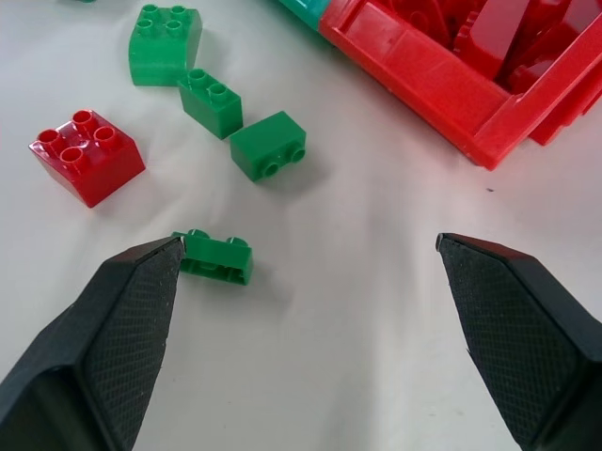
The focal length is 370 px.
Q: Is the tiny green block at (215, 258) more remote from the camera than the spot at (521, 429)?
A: Yes.
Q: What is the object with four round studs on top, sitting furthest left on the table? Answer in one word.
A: Block
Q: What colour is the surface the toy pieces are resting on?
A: White or light grey
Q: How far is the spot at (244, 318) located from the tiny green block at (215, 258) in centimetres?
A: The distance is about 2.6 centimetres.
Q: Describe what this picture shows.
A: A gripper's two black fingers are over a white surface with several green toy blocks and a red one, next to a red bin holding more red pieces.
